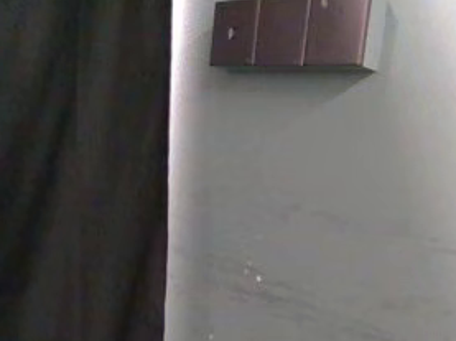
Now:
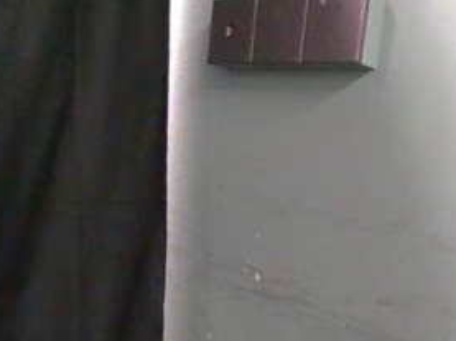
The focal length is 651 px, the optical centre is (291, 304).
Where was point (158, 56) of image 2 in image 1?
[161, 58]
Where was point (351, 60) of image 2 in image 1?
[353, 62]
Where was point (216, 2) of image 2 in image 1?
[218, 4]
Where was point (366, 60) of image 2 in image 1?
[368, 62]
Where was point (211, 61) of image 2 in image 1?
[213, 64]
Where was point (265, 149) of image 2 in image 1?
[267, 151]
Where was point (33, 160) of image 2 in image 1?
[35, 161]
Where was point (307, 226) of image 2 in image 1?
[308, 228]
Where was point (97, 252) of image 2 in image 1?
[99, 254]
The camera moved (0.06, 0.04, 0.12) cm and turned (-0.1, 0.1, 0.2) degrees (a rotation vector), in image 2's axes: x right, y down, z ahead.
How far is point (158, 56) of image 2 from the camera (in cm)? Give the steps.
Match in image 1: (161, 58)
Lens distortion: small
Without the rotation = (161, 58) rotated by (0.1, -0.1, -0.2) degrees = (159, 57)
Parallax in x = 159 - 158 = 1 px, too small to triangulate
Depth by eye: about 92.7 cm
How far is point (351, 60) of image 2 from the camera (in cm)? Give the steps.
Match in image 1: (353, 62)
Lens distortion: small
Without the rotation = (353, 62) rotated by (0.1, -0.1, -0.2) degrees = (351, 61)
Parallax in y = 61 - 60 = 1 px, too small to triangulate
Depth by eye: about 77.4 cm
